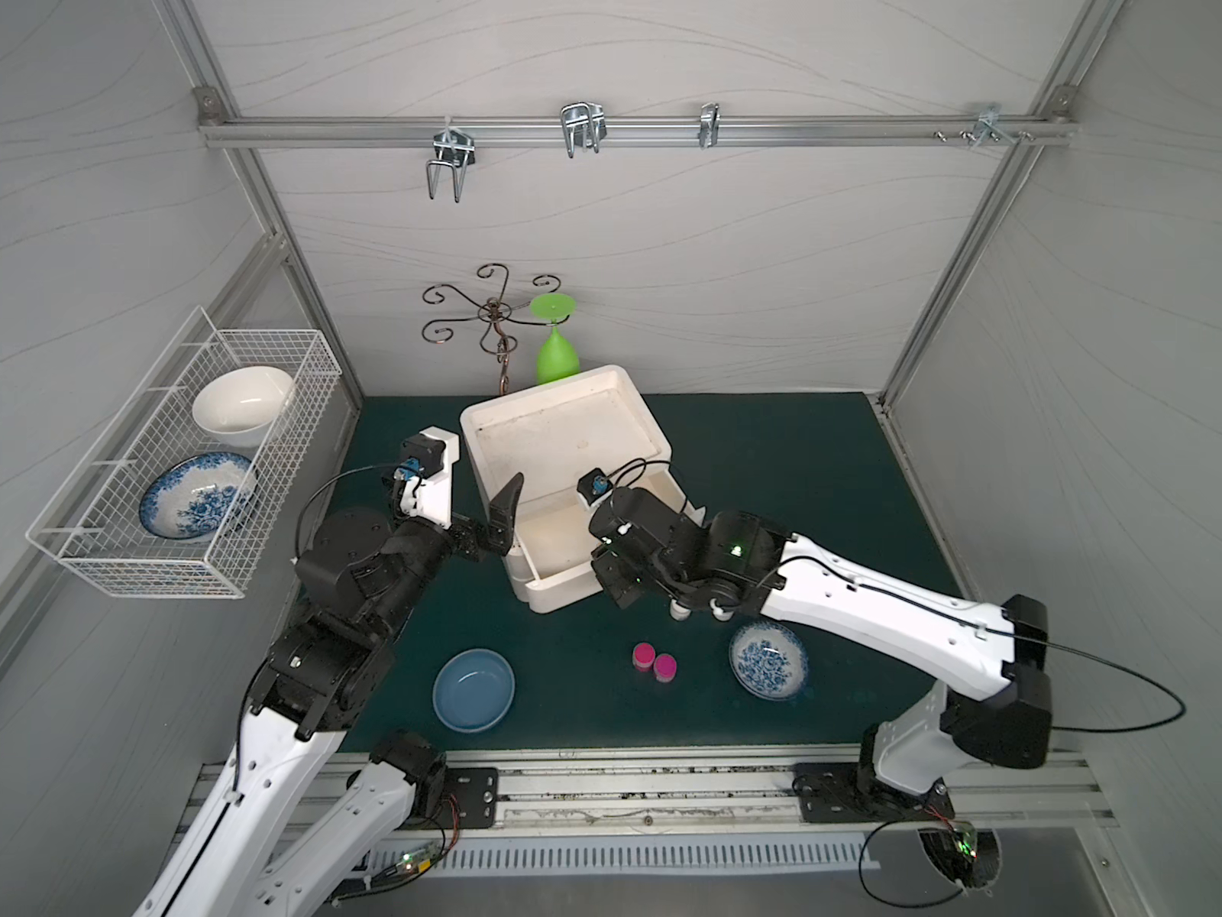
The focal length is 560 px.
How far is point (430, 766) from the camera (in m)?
0.65
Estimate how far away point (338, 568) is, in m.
0.42
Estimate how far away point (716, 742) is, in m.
0.80
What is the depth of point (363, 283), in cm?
100.9
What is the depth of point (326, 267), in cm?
101.2
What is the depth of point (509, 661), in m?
0.83
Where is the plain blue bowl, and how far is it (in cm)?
(473, 690), 82.1 cm
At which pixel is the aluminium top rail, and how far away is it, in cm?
(622, 131), 81.3 cm
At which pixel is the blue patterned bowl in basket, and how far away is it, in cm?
(201, 495), 66.3 cm
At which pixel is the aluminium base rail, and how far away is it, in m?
(531, 793), 0.759 m
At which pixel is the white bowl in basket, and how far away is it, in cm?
(240, 406), 74.7 cm
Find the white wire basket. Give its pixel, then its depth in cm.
(179, 486), 64.8 cm
